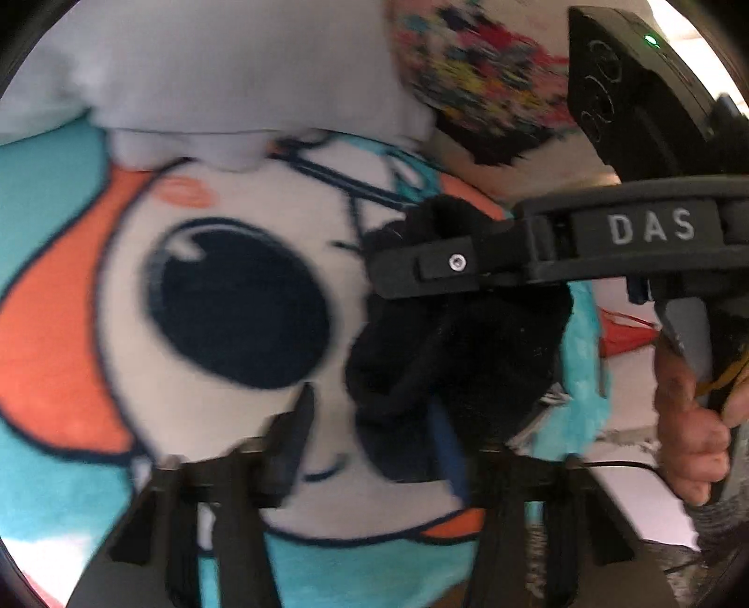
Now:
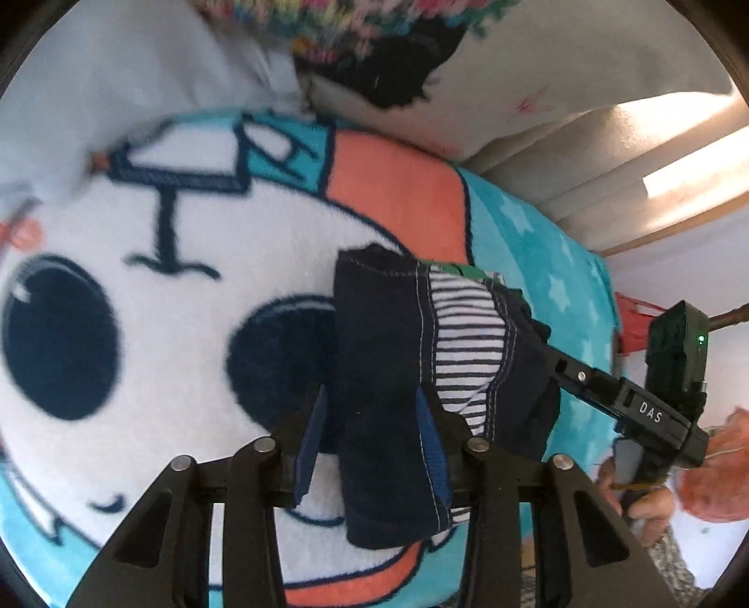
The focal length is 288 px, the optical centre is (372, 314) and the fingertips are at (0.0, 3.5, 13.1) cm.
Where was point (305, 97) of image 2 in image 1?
[423, 142]
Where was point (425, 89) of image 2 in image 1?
[512, 160]
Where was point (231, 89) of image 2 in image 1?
[388, 123]
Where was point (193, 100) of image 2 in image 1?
[364, 124]
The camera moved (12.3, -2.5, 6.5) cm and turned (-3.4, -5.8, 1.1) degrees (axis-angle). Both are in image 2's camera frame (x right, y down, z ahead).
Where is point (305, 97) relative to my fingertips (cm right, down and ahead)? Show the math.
Match in image 1: (423, 142)
Lens distortion: too large to triangulate
Estimated depth ≈ 16.7 cm
Right of the camera ≈ -5.0 cm
Down from the camera ≈ -16.3 cm
From the fingertips = (right, down, depth) - fingertips = (-5.0, -16.3, 16.7) - (0.0, 3.5, 13.1) = (-5.0, -19.8, 3.6) cm
Between the fingers? no
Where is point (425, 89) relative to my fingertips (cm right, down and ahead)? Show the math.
Match in image 1: (512, 160)
Lens distortion: too large to triangulate
Estimated depth ≈ 13.2 cm
Right of the camera ≈ 3.2 cm
Down from the camera ≈ -13.6 cm
From the fingertips = (right, down, depth) - fingertips = (3.2, -13.6, 13.2) - (0.0, 3.5, 13.1) = (3.2, -17.1, 0.1) cm
Between the fingers? no
